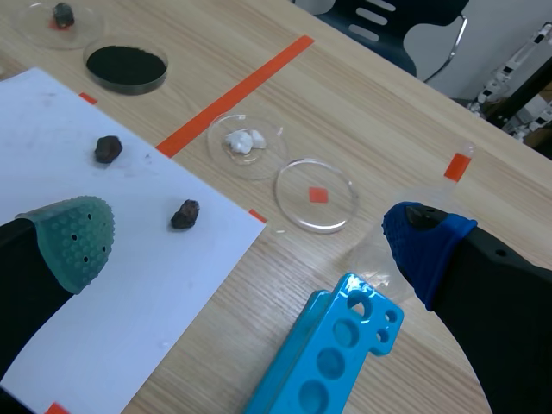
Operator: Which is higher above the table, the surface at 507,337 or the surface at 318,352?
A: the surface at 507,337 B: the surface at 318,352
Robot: A
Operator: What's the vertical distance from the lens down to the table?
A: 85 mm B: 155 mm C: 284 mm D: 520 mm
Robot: C
